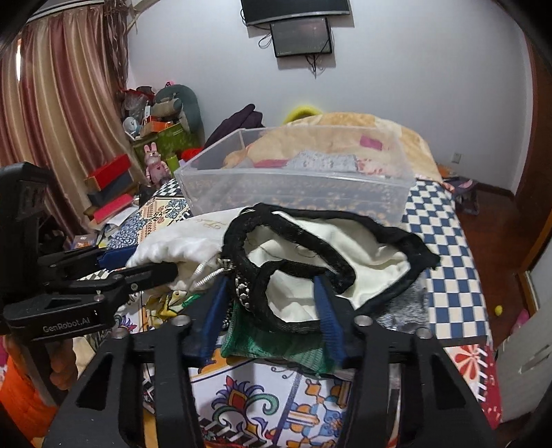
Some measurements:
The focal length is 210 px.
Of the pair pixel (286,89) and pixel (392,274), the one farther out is pixel (286,89).
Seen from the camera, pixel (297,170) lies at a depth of 0.181 meters.
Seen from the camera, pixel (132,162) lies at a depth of 1.506 meters.
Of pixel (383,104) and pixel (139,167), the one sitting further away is pixel (139,167).
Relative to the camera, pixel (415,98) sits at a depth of 1.035 meters.
